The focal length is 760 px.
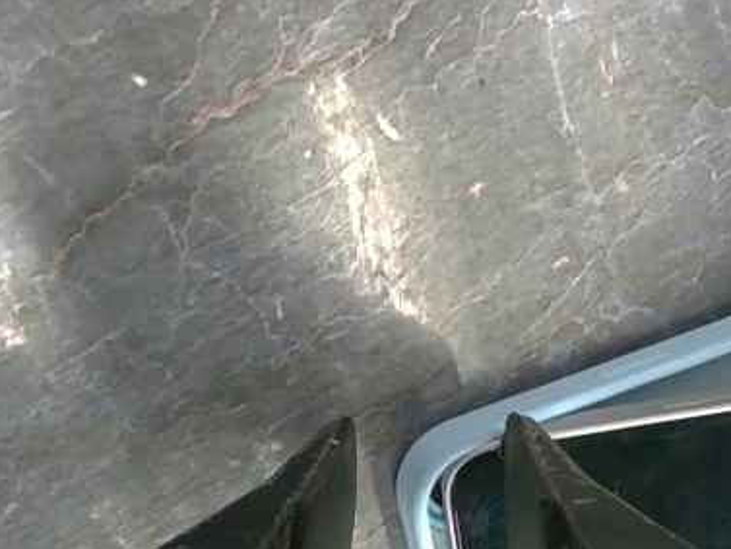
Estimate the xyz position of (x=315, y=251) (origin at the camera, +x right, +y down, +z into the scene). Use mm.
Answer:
(-9, -4, 142)

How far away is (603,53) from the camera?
150 millimetres

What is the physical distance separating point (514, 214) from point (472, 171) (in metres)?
0.01

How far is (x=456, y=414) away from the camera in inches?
6.33

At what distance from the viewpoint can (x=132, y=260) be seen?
0.437 ft

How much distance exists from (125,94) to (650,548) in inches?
4.03

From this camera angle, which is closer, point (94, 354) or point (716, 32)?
point (94, 354)

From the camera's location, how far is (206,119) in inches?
5.18

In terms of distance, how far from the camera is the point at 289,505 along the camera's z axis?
0.10 meters

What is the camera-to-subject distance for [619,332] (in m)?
0.17

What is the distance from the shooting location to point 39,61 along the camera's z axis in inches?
4.82

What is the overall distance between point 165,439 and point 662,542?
9.3cm

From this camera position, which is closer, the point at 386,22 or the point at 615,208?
the point at 386,22

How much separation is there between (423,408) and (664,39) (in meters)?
0.09

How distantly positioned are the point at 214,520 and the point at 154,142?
6.4 cm

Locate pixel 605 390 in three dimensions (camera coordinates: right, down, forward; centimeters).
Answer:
(5.1, 2.5, 15.7)

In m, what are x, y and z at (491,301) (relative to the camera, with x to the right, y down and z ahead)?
(0.026, 0.006, 0.156)

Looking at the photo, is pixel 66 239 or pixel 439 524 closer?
pixel 66 239

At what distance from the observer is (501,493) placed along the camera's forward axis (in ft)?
0.50

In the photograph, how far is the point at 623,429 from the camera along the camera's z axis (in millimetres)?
148

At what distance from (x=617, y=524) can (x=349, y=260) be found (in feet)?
0.24
